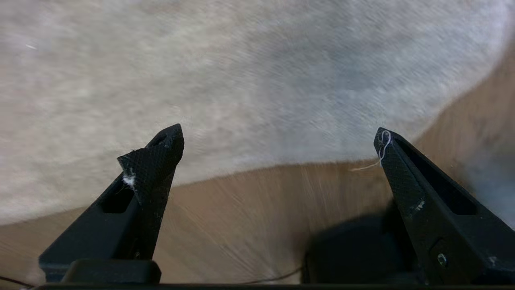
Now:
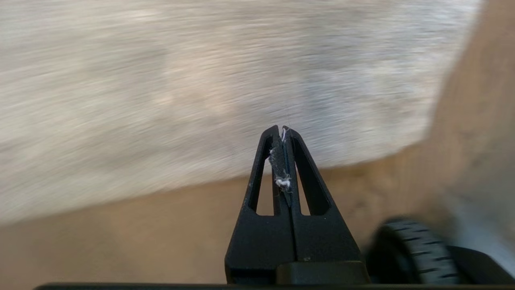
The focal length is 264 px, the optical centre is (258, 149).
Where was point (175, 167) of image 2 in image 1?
[237, 164]
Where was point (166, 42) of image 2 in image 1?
[234, 84]
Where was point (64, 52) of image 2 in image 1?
[162, 96]
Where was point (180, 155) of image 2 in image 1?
[241, 156]
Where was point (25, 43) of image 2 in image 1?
[138, 94]
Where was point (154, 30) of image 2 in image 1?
[225, 76]
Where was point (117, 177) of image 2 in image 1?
[195, 173]
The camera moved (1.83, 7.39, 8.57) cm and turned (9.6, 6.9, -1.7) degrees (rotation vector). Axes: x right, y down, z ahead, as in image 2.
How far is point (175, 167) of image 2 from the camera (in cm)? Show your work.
Same point in image 1: (237, 164)
Lens distortion: small
With the camera's turn undone = (237, 164) rotated by (-9.6, -6.9, 1.7) degrees = (202, 209)
Disparity in y = 209 - 167 = 42 px
Pixels from centre = 209 - 149 = 60 px
Depth = (focal length × move down - pixels from centre × move ahead) / disparity = (264 × 7.39 - 60 × 8.57) / 42 = (1950.96 - 514.2) / 42 = 1436.76 / 42 = 34.2 cm
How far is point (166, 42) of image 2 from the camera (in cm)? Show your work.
Same point in image 1: (234, 84)
Lens distortion: small
With the camera's turn undone = (234, 84) rotated by (-9.6, -6.9, 1.7) degrees = (204, 128)
Disparity in y = 128 - 42 = 86 px
Pixels from centre = 128 - 149 = -21 px
Depth = (focal length × move down - pixels from centre × move ahead) / disparity = (264 × 7.39 - (-21) × 8.57) / 86 = (1950.96 - (-179.97)) / 86 = 2130.93 / 86 = 24.8 cm
